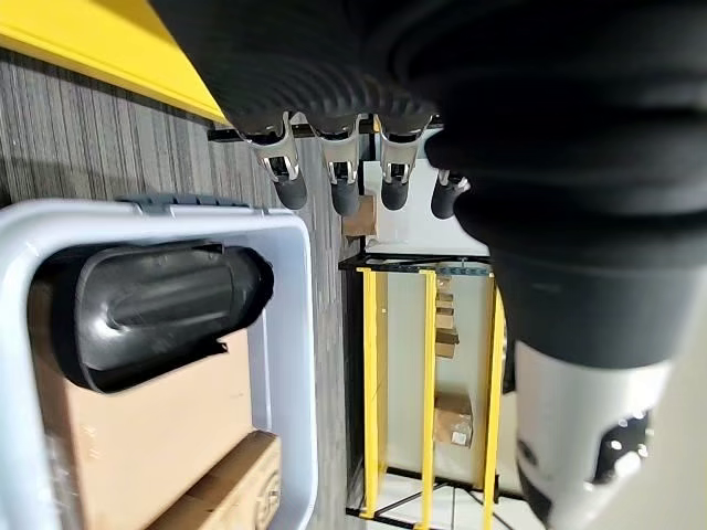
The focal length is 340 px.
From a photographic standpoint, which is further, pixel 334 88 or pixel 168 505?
pixel 168 505

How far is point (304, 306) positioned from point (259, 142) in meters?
0.380

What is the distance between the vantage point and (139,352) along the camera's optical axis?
289 millimetres

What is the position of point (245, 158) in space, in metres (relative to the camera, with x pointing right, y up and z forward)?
(-0.282, 0.310, 0.849)

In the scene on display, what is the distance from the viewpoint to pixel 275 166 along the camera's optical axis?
0.145 metres

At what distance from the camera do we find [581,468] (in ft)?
0.204

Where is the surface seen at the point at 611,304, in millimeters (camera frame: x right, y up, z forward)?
(37, -3, 51)

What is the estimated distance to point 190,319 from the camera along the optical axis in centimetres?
33.0

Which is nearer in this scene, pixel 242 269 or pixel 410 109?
pixel 410 109

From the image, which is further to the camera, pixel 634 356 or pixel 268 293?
pixel 268 293

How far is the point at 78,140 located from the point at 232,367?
15.99 inches

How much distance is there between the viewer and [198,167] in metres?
0.714

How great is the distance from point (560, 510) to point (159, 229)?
0.272 m

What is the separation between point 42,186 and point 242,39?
1.909 ft

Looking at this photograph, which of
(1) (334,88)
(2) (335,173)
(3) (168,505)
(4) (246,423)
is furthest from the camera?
(4) (246,423)

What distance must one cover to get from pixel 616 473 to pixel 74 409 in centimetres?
34.2

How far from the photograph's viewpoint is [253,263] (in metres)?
0.404

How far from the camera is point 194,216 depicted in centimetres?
27.2

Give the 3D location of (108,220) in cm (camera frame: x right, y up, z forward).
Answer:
(-15.6, 4.0, 21.5)

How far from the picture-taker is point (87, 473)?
28.4 cm

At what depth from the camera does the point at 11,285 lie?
0.171 meters

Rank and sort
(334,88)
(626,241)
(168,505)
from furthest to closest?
(168,505), (334,88), (626,241)

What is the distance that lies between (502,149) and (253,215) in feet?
1.045
